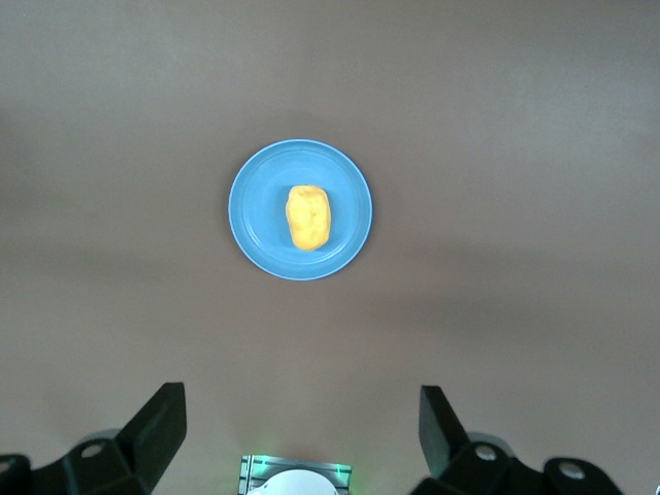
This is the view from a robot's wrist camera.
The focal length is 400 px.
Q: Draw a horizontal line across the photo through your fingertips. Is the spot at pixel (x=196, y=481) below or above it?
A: below
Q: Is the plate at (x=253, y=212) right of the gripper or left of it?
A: left
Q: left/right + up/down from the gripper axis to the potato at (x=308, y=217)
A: 1.7 centimeters left / 5.9 centimeters up
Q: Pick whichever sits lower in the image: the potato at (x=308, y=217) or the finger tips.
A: the finger tips
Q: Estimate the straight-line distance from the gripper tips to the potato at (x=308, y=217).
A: about 38.3 centimeters
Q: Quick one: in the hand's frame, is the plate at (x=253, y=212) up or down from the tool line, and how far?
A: 6.4 centimeters up
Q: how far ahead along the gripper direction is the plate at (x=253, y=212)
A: about 41.8 centimeters
